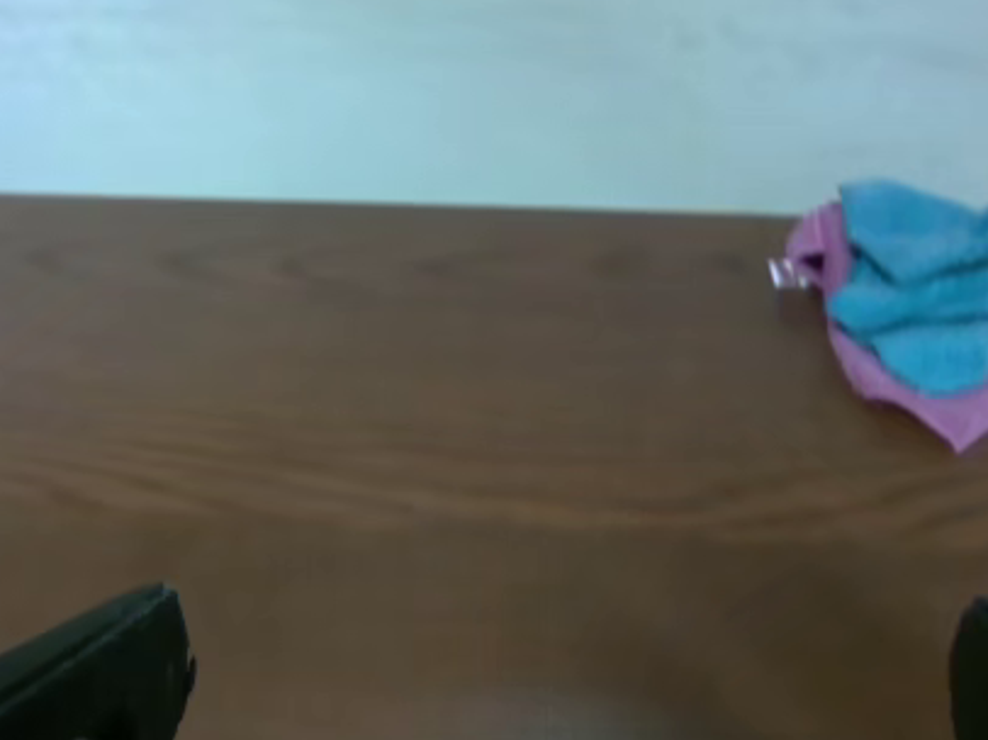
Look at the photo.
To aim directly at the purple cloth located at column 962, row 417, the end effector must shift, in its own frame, down.
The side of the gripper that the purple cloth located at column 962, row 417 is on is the right.
